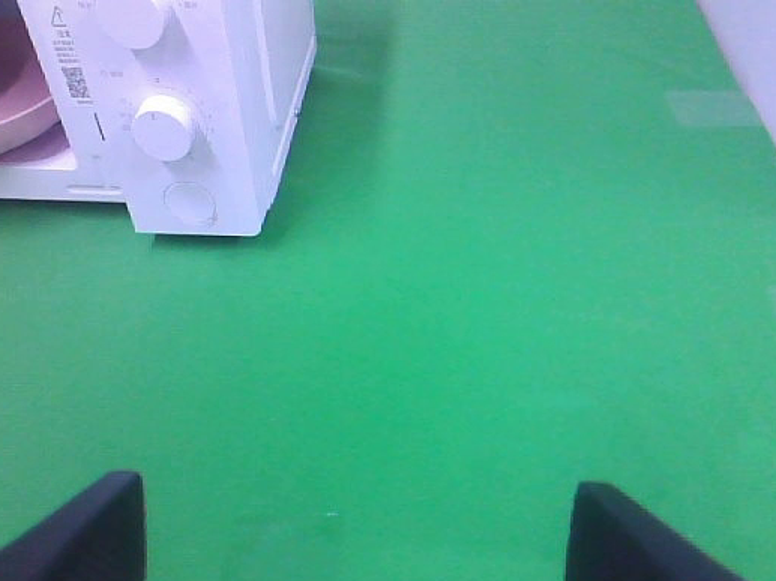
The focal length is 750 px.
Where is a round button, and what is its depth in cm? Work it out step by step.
Pixel: (164, 128)
Opposite edges: (135, 118), (194, 137)
Apparent size = √((194 - 135)² + (137 - 118)²) = 62 px
Real size ≈ 3.5 cm
Depth = focal length × real size / apparent size = 750 × 3.5 / 62 = 42.3 cm
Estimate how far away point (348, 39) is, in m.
0.74
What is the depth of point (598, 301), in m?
0.49
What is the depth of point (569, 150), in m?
0.60
